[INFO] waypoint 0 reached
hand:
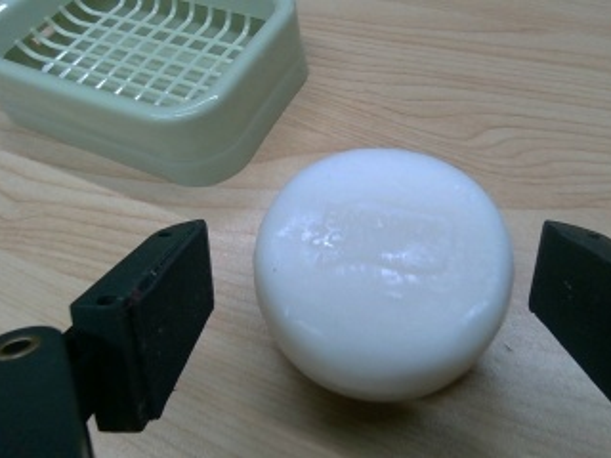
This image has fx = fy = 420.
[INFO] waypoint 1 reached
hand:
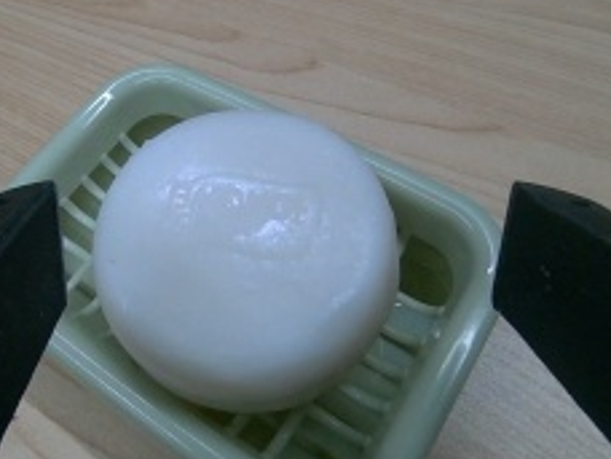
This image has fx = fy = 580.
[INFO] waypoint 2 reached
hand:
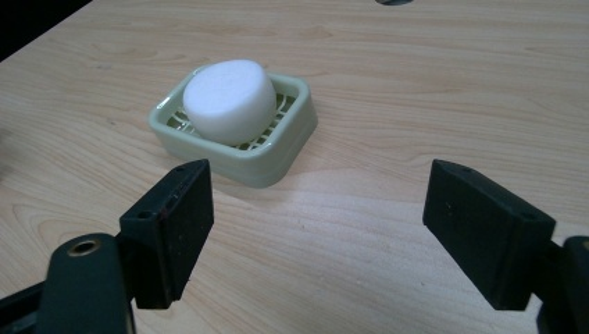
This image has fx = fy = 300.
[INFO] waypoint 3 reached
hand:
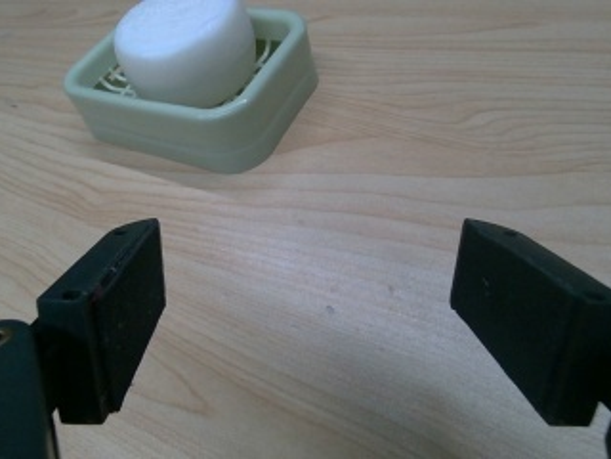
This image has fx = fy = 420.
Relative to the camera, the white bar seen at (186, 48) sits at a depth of 17.5 centimetres.
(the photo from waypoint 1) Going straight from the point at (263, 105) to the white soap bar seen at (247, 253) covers 5.8 centimetres.
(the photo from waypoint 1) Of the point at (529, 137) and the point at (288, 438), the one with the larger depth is the point at (529, 137).
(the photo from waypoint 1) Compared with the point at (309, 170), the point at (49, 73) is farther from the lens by 8.6 centimetres.
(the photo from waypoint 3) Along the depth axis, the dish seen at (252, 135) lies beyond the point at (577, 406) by 11.0 centimetres.
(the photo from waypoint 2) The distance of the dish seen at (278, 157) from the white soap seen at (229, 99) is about 5.1 centimetres.
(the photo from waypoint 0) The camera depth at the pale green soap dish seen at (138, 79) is 17.7 centimetres.
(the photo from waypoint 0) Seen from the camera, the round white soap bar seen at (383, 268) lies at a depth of 9.5 centimetres.
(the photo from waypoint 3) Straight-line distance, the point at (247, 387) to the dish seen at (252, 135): 10.6 centimetres.
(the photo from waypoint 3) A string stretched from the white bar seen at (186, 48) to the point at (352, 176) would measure 9.1 centimetres.
